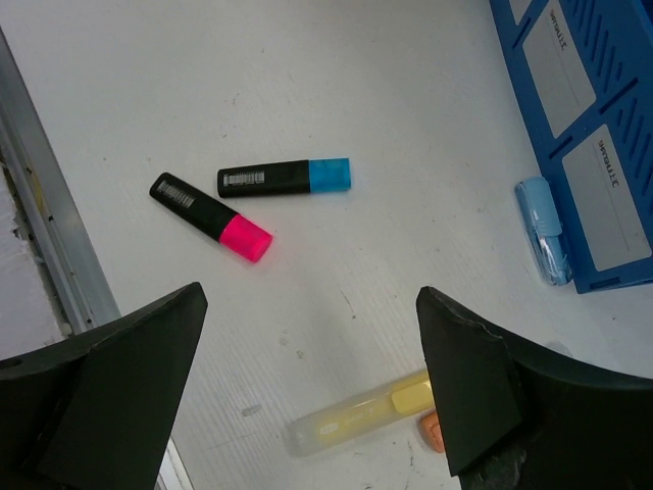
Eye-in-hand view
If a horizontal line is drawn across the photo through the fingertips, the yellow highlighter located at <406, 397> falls below it.
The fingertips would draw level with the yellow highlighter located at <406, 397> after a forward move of 1.2 cm.
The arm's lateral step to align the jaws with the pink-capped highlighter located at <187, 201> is 10.2 cm left.
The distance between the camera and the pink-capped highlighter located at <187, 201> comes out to 30.8 cm.
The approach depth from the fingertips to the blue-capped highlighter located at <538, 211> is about 13.6 cm.
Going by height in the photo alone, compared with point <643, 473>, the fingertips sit higher.
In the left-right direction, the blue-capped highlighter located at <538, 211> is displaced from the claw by 16.8 cm right.
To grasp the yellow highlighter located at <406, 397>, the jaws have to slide right.
